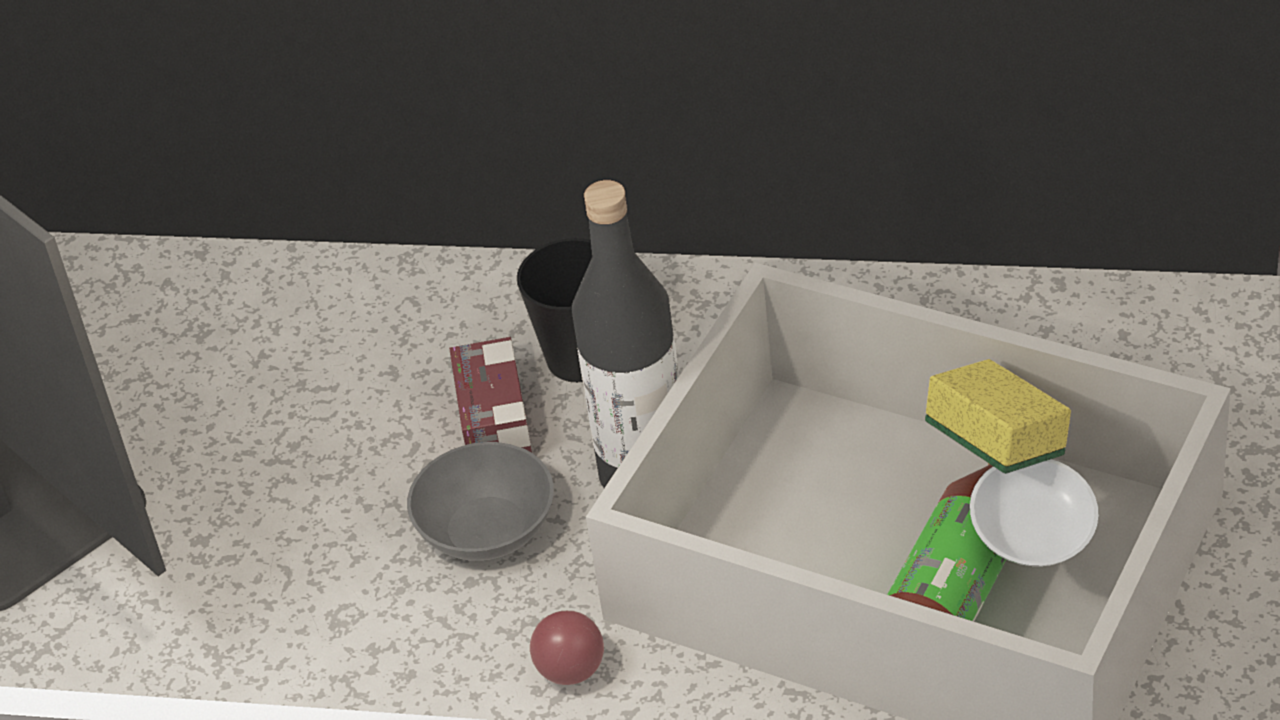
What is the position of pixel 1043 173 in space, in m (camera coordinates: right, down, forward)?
(0.381, -0.176, 2.575)

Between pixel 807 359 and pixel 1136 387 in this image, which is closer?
pixel 1136 387

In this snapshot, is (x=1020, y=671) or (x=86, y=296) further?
(x=86, y=296)

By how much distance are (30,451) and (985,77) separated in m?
0.940

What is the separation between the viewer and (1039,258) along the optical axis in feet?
8.700

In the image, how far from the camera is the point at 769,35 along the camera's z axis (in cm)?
251.0

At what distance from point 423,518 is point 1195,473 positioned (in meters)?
0.612

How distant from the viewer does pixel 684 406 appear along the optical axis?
2.128 m

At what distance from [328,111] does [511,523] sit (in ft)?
2.056

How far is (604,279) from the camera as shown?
206.5 cm

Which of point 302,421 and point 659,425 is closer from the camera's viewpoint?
point 659,425

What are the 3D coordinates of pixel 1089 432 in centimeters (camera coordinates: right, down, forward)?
(35.6, 5.7, 215.7)

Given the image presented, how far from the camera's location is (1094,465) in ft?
7.153

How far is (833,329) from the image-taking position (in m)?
2.215

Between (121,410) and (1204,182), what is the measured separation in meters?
1.019

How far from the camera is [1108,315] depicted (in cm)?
231.1

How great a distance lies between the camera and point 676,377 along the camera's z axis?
2.150 meters

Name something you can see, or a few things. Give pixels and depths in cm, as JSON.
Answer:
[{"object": "bowl", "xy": [481, 500], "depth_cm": 222.5}, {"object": "ball", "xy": [566, 647], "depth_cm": 204.5}]
